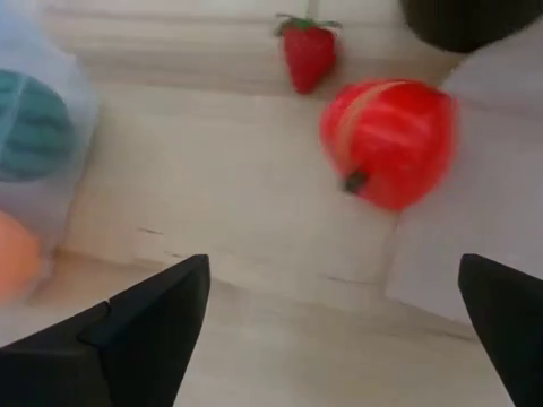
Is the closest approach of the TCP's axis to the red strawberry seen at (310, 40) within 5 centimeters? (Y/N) N
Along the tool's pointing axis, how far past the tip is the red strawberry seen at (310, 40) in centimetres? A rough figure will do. 11
